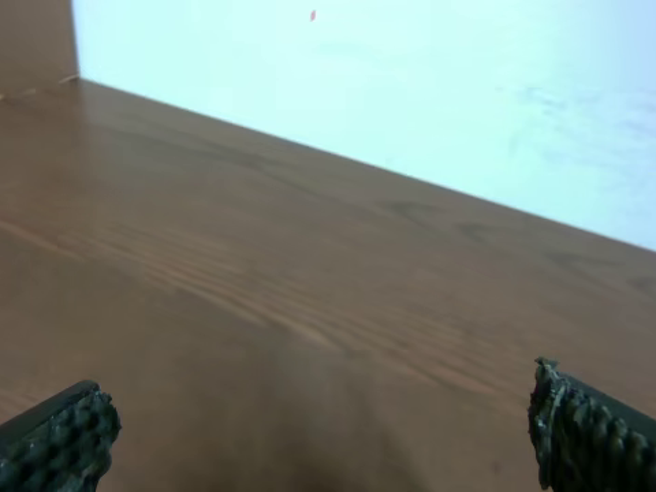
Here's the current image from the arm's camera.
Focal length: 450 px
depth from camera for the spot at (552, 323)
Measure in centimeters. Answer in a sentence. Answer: That's 41.2 cm.
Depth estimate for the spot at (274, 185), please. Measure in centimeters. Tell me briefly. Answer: 51.3 cm from the camera.
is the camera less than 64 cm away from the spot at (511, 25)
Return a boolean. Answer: true
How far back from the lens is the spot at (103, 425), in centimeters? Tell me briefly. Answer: Estimated at 9.2 cm.
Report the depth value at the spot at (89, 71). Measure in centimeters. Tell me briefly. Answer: Roughly 64.5 cm.
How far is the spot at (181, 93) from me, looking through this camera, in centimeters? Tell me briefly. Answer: 63.0 cm, roughly.
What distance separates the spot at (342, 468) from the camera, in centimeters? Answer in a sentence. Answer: The spot at (342, 468) sits about 25.6 cm away.
